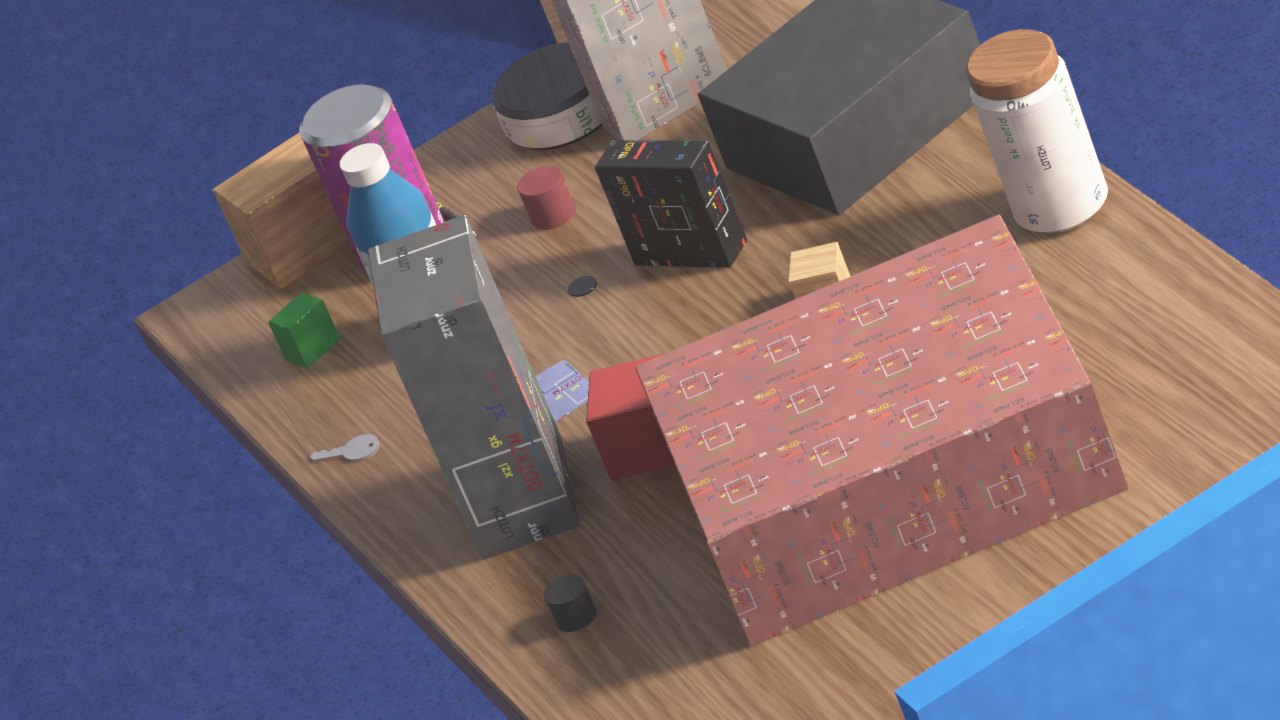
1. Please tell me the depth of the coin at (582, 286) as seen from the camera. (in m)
3.68
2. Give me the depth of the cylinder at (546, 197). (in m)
3.74
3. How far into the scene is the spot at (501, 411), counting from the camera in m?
3.42
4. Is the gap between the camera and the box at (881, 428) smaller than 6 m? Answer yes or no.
yes
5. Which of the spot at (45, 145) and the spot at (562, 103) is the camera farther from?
spot at (45, 145)
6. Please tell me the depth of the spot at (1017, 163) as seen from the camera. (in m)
3.52
